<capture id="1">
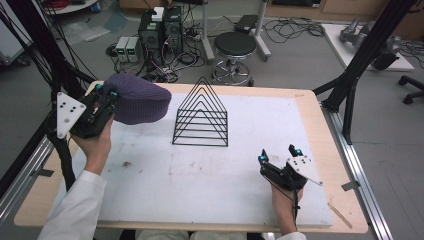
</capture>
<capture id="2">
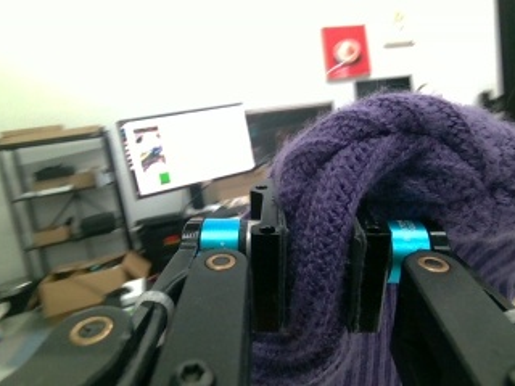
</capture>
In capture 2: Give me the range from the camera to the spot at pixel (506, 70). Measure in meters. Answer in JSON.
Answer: {"estimate_m": 1.18}
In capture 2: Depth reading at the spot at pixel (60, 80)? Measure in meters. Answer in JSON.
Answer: {"estimate_m": 2.76}
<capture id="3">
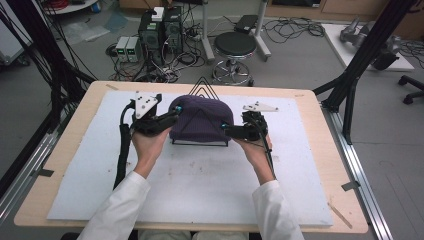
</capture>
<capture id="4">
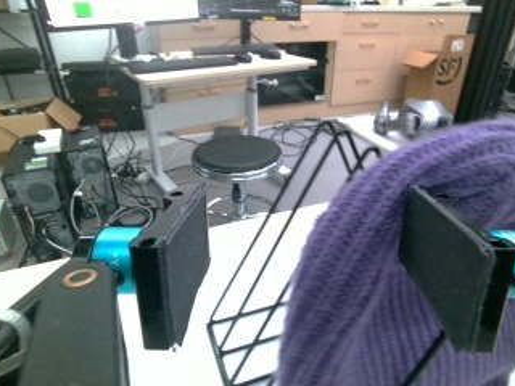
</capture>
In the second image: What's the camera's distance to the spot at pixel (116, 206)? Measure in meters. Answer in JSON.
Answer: {"estimate_m": 2.97}
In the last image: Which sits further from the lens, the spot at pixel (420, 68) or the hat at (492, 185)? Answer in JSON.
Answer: {"estimate": "spot at pixel (420, 68)"}
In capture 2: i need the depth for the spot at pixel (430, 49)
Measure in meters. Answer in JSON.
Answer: {"estimate_m": 3.56}
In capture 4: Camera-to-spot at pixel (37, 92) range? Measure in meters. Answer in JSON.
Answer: {"estimate_m": 2.64}
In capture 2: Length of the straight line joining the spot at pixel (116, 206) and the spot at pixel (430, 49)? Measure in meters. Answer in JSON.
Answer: {"estimate_m": 3.45}
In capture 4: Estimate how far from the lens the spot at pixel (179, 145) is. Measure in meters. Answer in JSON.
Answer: {"estimate_m": 2.43}
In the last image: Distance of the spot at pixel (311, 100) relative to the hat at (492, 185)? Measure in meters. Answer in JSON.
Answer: {"estimate_m": 2.84}
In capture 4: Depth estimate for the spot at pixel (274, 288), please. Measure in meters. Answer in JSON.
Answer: {"estimate_m": 0.35}
